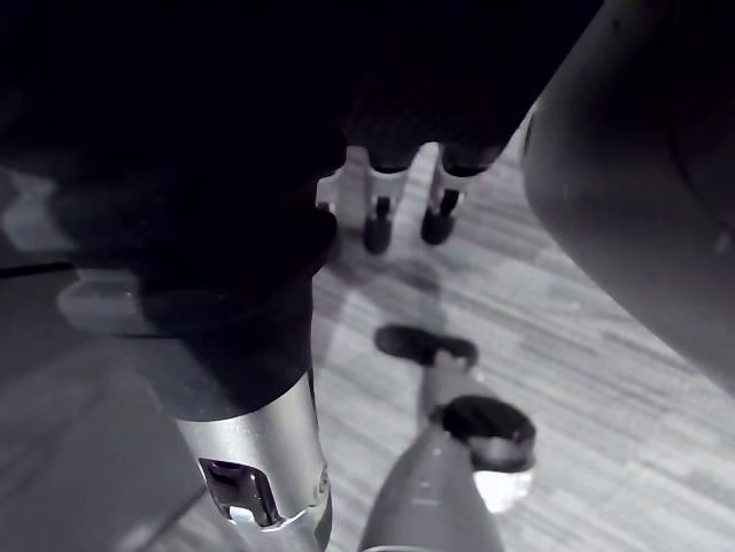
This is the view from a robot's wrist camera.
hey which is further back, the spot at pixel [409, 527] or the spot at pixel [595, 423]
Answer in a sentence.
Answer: Given the spot at pixel [409, 527] and the spot at pixel [595, 423], the farther one from the lens is the spot at pixel [595, 423].
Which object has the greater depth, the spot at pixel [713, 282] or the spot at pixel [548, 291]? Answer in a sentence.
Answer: In terms of distance to the camera, between the spot at pixel [713, 282] and the spot at pixel [548, 291] the larger belongs to the spot at pixel [548, 291].
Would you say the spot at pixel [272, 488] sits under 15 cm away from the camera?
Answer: Yes
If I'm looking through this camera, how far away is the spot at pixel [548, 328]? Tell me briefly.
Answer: The depth of the spot at pixel [548, 328] is 54.5 cm.
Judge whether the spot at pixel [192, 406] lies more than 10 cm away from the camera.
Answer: No
